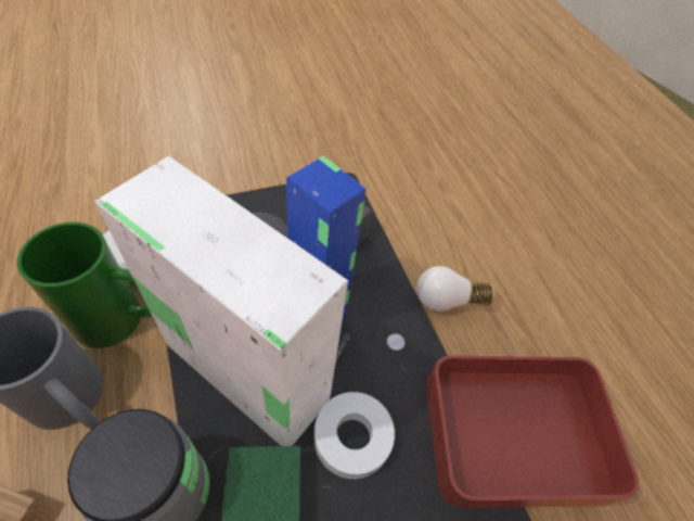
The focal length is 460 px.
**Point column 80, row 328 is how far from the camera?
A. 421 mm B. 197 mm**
A.

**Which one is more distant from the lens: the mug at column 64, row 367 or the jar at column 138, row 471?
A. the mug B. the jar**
A.

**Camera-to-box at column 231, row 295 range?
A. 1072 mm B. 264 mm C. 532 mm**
B.

